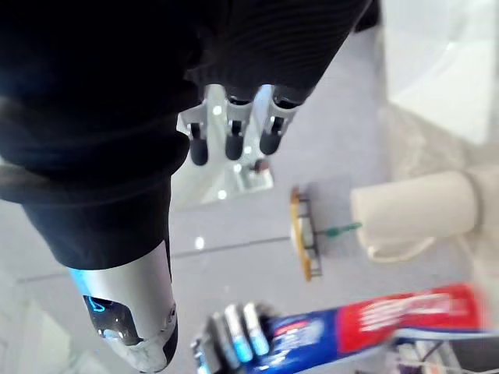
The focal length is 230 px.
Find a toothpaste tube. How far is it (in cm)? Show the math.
Pixel: (313, 339)
Edge pixels: (271, 347), (485, 306)
Size in pixels = sqrt((485 - 271)^2 + (347 - 306)^2) = 218 px
Actual size ≈ 19.3 cm
Distance = focal length * actual size / size in pixels = 230 * 19.3 / 218 = 20.4 cm
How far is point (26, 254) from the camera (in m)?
0.91
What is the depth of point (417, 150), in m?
0.35
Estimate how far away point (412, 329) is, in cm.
20.4
